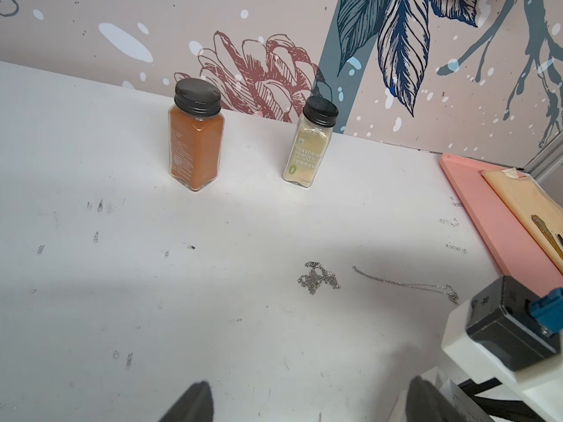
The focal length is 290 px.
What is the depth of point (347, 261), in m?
0.358
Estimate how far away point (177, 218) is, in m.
0.313
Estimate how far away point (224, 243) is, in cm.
31.5
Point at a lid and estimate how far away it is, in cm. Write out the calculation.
Location: (197, 99)
Endpoints: (175, 95), (220, 99)
Apparent size = √((220 − 175)² + (99 − 95)²) = 45 px
Actual size ≈ 4.1 cm
Depth = focal length × actual size ÷ apparent size = 290 × 4.1 ÷ 45 = 26.4 cm
